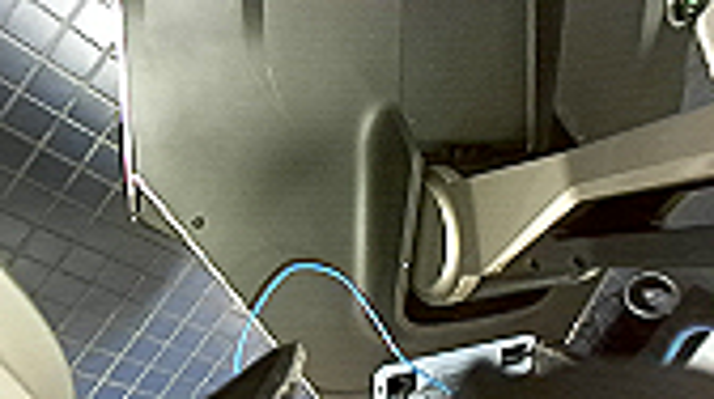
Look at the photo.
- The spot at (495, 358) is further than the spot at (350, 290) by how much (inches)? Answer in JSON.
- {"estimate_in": 3.2}
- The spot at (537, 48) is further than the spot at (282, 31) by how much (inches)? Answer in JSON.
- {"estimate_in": 4.7}
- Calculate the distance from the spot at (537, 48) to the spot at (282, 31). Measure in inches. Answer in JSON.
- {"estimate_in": 11.6}
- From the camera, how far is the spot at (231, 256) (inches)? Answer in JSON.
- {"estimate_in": 13.0}
